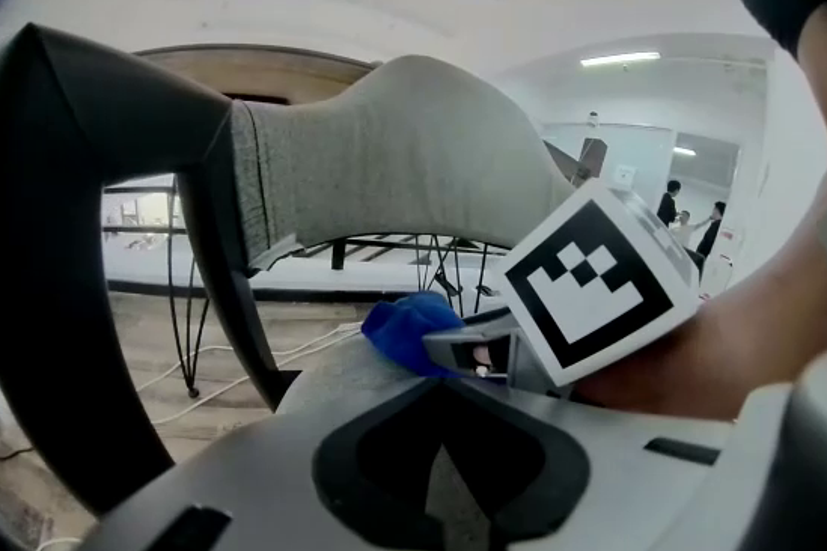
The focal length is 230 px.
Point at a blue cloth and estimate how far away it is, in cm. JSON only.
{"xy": [395, 327], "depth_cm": 21.2}
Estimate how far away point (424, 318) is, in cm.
21.2
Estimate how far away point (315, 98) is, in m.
0.30
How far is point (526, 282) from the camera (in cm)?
9.9
